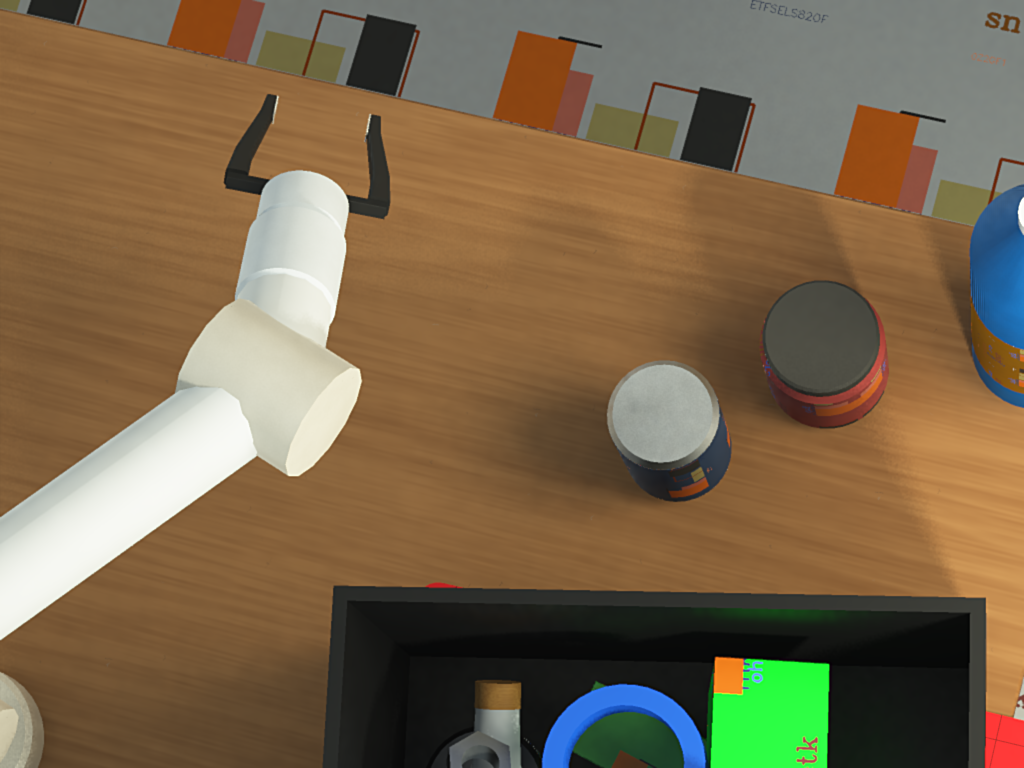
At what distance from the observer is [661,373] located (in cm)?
203.6

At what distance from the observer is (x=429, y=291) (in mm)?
2189

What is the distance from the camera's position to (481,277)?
2.186 m

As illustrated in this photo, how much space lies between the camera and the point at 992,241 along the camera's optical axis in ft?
6.139

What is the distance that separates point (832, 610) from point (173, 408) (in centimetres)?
41.7

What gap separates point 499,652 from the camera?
2089 millimetres

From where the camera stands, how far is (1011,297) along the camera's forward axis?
1876 millimetres

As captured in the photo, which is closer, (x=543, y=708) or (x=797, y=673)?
(x=797, y=673)

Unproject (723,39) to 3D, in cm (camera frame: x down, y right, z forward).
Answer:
(-35.0, 21.5, 314.8)

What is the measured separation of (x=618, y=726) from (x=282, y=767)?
257 mm

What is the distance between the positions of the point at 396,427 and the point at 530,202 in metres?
0.187

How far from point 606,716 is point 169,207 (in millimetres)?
513

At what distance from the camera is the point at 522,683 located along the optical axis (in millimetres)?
2107

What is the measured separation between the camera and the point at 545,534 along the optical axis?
2134 mm

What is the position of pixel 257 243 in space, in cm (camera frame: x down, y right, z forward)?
(-8.9, -16.1, 196.3)

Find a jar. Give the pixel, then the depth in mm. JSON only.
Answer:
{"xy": [824, 354], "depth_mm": 2036}

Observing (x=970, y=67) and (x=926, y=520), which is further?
(x=970, y=67)

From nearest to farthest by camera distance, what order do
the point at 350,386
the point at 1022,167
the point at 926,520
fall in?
1. the point at 350,386
2. the point at 926,520
3. the point at 1022,167
